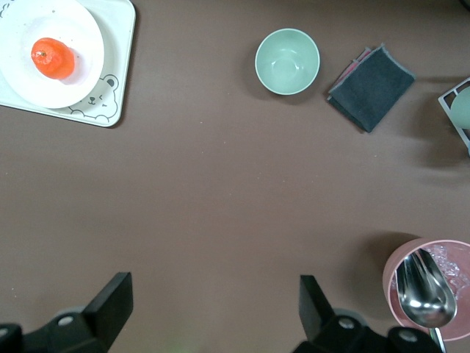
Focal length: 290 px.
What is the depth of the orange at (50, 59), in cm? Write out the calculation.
Actual size ≈ 7.3 cm
Opposite edges: (39, 71), (65, 45)
Apparent size = √((65 - 39)² + (71 - 45)²) = 37 px
Distance = focal length · actual size / apparent size = 290 · 7.3 / 37 = 57.2 cm
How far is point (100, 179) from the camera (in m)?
0.633
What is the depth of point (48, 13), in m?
0.594
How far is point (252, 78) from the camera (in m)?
0.589
